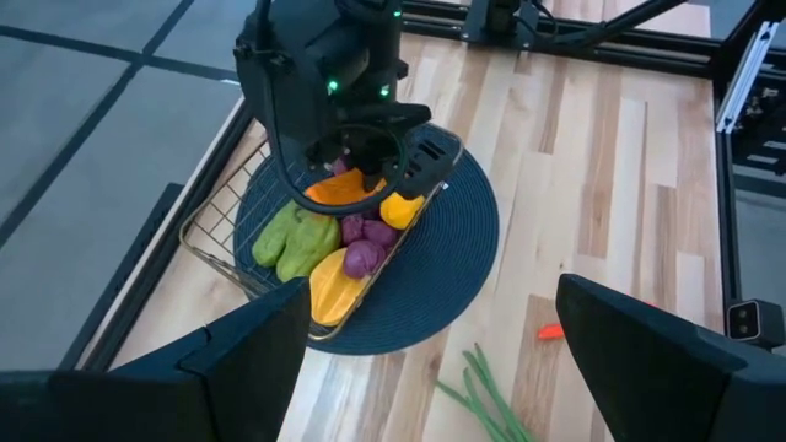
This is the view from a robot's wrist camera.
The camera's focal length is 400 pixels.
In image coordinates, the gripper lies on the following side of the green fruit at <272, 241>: right.
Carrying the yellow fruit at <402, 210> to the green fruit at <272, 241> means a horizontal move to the left in the frame.
